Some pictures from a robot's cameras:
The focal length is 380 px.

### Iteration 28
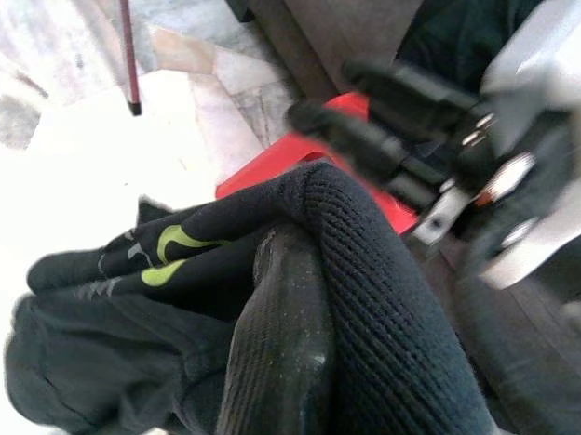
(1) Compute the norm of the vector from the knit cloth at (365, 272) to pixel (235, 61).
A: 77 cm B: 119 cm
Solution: B: 119 cm
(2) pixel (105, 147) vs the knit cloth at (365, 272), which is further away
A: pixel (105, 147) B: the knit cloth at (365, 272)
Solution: A: pixel (105, 147)
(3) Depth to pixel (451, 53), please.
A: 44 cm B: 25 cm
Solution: A: 44 cm

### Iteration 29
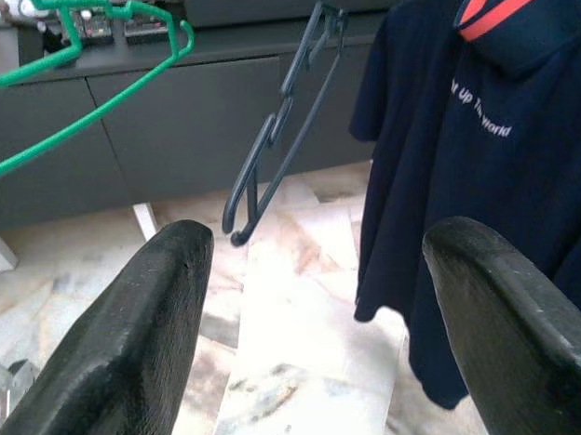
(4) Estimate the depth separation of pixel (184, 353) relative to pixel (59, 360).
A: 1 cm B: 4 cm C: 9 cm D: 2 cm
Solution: D: 2 cm
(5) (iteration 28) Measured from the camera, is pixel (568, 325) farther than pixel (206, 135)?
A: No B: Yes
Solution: A: No

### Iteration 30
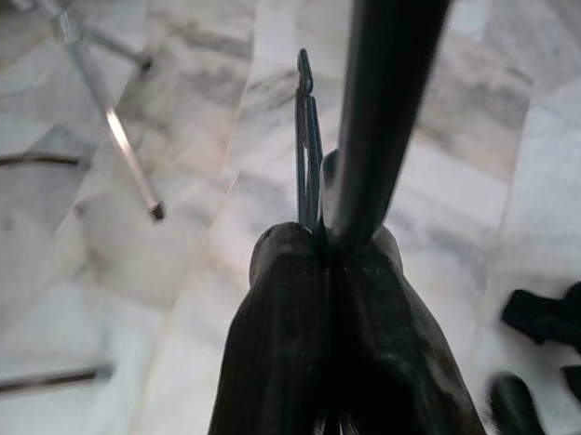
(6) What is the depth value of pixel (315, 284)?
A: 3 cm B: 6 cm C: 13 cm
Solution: B: 6 cm
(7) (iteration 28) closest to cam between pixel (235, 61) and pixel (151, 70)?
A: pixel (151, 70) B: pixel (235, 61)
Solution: A: pixel (151, 70)
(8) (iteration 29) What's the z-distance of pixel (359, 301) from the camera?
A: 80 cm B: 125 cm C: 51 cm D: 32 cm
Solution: A: 80 cm
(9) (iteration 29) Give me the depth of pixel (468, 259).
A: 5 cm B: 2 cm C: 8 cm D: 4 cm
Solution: C: 8 cm
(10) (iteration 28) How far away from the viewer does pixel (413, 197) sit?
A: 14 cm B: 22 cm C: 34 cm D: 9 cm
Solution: A: 14 cm
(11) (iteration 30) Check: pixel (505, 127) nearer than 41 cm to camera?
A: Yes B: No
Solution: B: No
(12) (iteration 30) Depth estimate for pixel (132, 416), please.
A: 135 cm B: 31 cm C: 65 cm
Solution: C: 65 cm
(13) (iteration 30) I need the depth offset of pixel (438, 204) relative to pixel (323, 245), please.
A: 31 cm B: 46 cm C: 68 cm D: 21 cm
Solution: C: 68 cm
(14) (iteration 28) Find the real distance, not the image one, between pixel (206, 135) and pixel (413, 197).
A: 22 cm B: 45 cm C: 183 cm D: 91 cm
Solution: D: 91 cm
